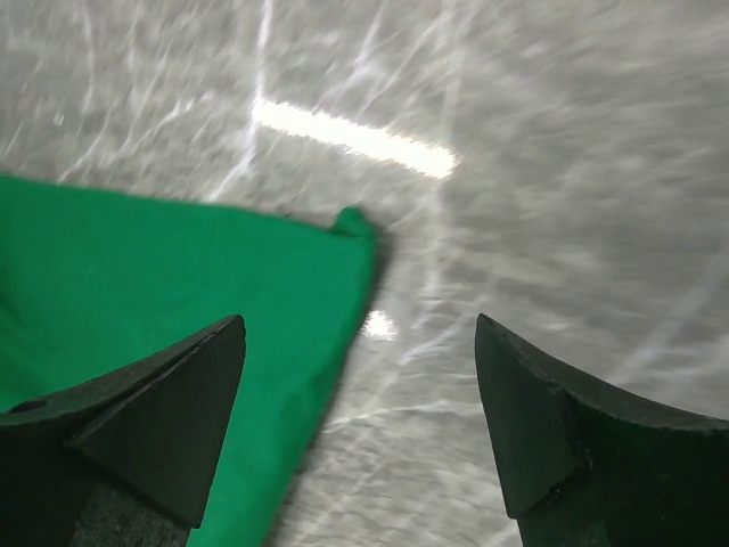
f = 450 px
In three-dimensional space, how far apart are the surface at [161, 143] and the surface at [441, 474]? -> The distance is about 26.0 cm.
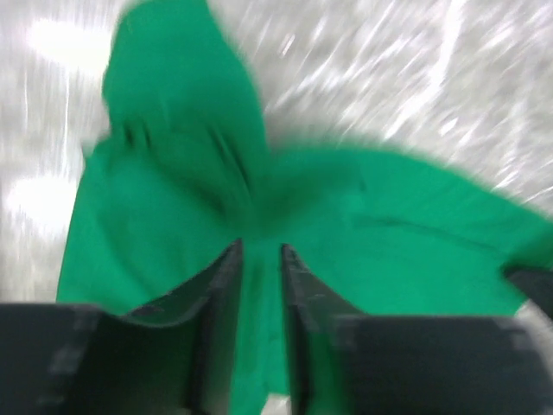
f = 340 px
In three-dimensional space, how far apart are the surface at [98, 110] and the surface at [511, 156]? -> The distance is about 39.5 cm.
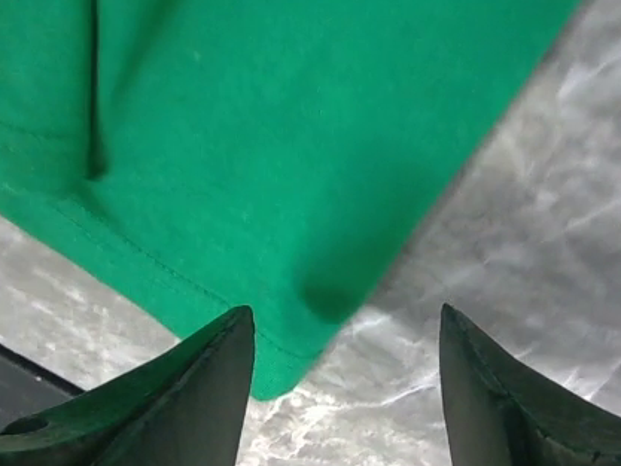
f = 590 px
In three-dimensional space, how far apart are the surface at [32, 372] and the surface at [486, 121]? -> The distance is about 21.8 cm.
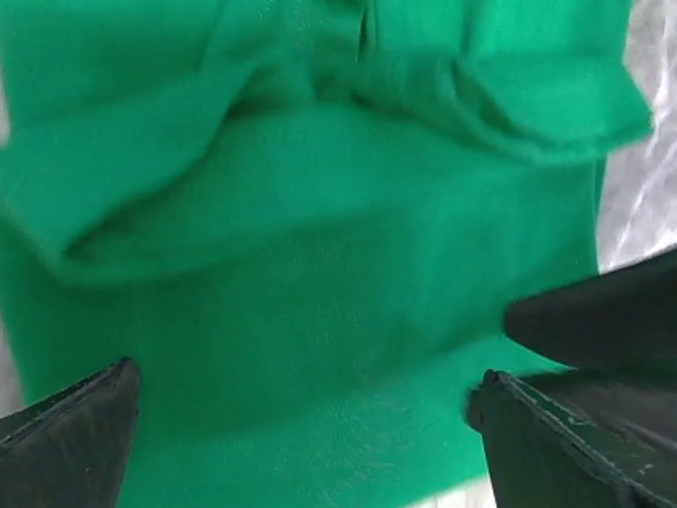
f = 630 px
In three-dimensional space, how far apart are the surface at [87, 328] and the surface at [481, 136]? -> The distance is about 12.6 cm.
